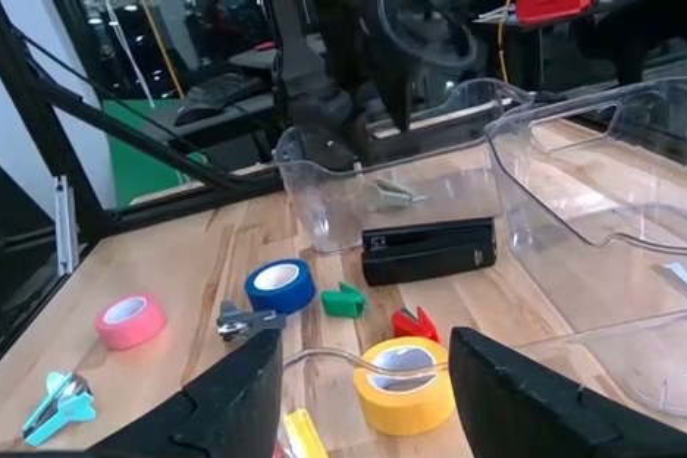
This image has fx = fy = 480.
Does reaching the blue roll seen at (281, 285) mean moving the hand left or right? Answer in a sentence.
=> Pretty sure it's left.
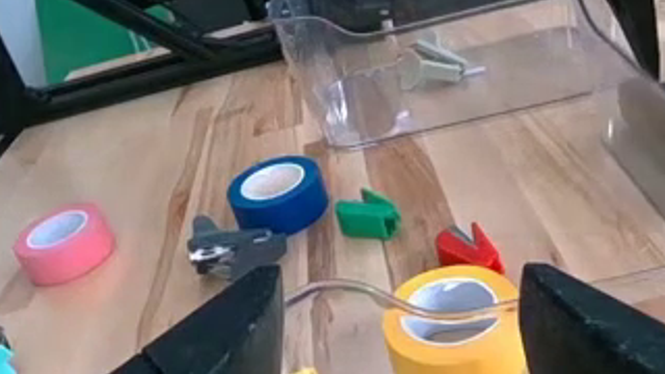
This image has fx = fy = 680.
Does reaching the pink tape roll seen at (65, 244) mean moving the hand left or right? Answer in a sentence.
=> Pretty sure it's left.
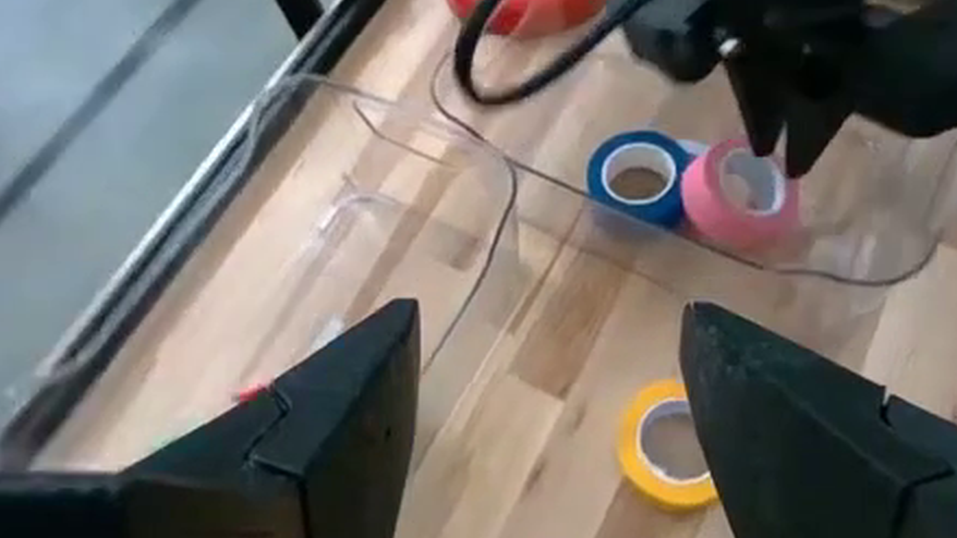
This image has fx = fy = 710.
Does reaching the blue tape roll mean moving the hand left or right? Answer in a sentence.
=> Pretty sure it's right.
